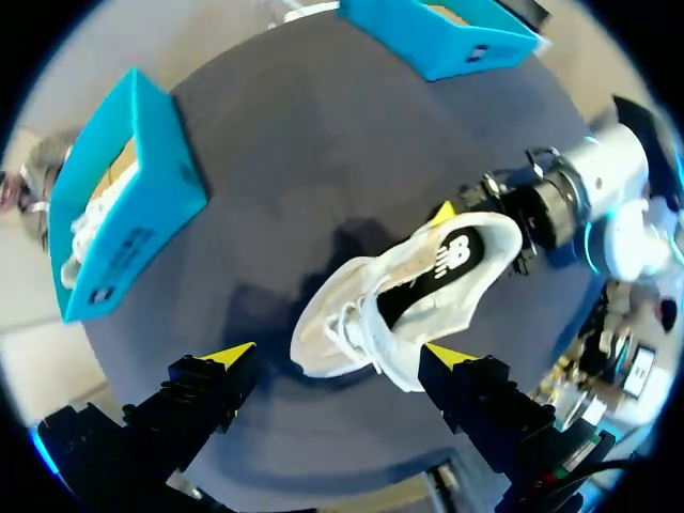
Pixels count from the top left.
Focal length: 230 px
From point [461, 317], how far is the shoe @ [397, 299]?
8.4 centimeters
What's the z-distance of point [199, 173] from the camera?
28.2 centimeters
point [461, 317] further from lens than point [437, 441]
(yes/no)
no
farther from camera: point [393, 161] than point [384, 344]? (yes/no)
yes
